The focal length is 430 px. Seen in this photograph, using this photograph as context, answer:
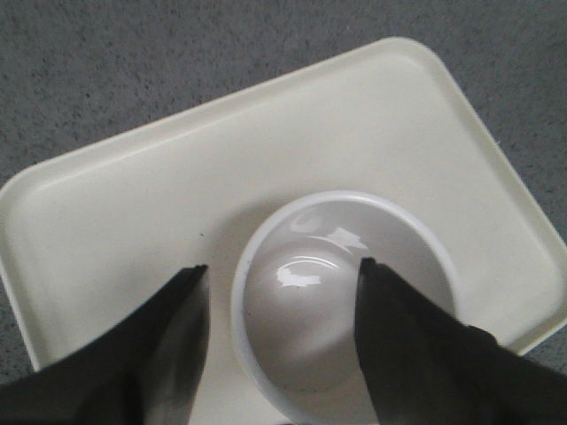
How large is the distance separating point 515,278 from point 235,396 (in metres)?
0.187

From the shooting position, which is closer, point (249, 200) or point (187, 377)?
point (187, 377)

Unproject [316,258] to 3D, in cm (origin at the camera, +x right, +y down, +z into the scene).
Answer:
(1.9, 3.9, 25.9)

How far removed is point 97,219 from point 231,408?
0.416ft

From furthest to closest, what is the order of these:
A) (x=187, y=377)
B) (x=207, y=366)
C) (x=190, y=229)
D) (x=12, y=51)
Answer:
(x=12, y=51) > (x=190, y=229) > (x=207, y=366) > (x=187, y=377)

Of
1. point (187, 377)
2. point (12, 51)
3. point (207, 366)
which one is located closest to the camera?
point (187, 377)

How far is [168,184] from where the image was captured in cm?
26.3

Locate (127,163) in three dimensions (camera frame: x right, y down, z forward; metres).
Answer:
(-0.094, -0.018, 0.262)

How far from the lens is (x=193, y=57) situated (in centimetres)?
29.9

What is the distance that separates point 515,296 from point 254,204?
0.173 meters

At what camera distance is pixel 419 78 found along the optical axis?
12.68 inches

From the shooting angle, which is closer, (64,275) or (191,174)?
(64,275)

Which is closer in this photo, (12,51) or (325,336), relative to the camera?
(325,336)

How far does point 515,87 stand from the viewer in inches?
13.39

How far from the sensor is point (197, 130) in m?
0.277

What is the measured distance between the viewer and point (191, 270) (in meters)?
0.113

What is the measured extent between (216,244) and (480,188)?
18.3 cm

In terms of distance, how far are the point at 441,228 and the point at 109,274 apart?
20.4cm

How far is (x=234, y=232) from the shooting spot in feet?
0.852

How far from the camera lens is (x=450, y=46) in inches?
13.52

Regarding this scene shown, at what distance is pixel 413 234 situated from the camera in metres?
0.186

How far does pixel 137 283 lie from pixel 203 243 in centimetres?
4.2

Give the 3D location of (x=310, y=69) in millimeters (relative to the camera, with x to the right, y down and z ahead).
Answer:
(18, -84, 295)
